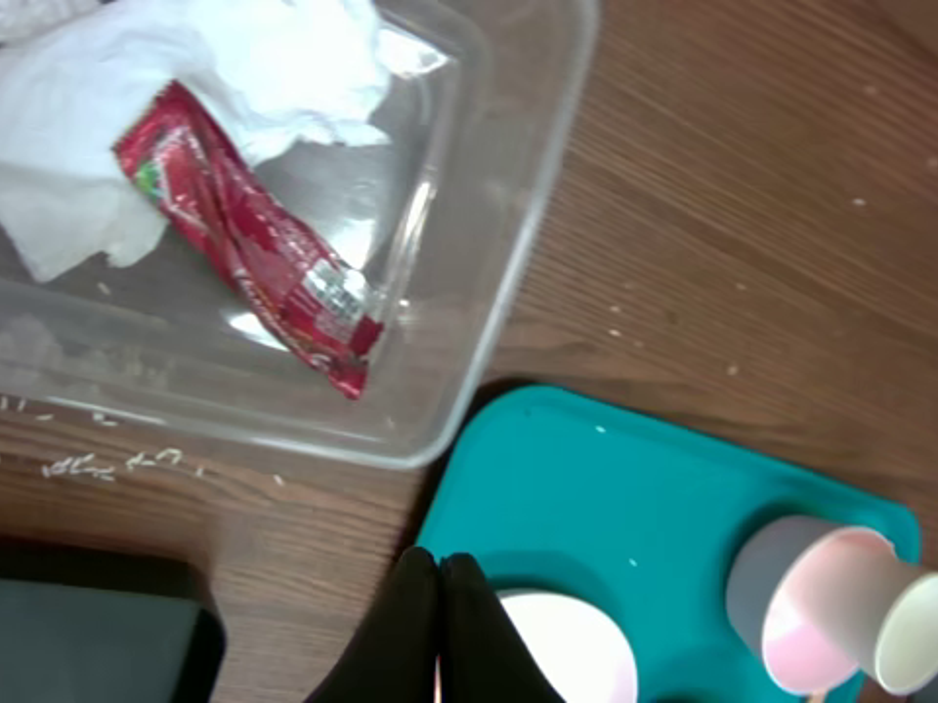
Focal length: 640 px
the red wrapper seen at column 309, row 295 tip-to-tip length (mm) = 130
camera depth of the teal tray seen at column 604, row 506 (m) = 0.398
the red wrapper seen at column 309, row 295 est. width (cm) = 4.0
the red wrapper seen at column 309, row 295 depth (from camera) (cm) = 27.8
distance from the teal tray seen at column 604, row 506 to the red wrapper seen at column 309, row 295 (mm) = 234
